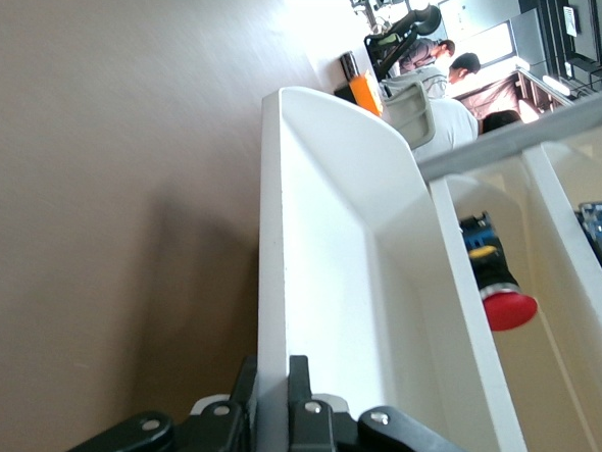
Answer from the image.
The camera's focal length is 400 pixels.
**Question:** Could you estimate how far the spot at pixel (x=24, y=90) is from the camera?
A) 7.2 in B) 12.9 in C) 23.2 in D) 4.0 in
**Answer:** A)

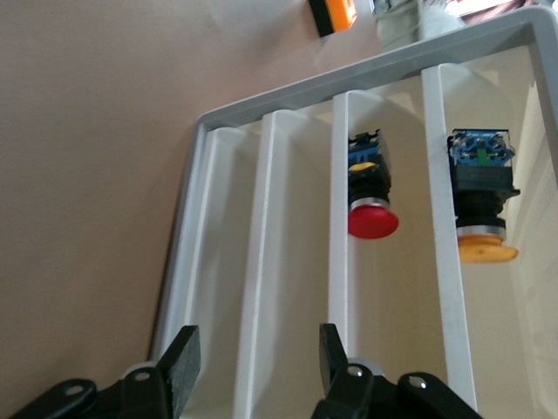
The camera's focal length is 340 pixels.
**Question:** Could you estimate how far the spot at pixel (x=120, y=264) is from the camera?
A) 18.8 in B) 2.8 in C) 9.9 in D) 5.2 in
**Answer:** C)

